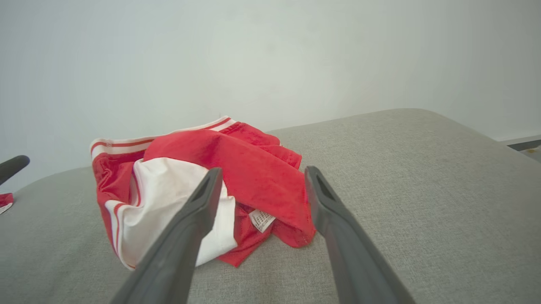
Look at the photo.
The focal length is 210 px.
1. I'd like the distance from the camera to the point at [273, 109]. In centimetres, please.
63.6 centimetres.
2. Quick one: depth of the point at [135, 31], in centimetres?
53.4 centimetres.
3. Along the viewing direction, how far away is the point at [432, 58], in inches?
22.1 inches.
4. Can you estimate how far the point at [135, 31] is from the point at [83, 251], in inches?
21.7 inches.
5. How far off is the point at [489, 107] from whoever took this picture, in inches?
25.0 inches.
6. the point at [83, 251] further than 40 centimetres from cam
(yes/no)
No.
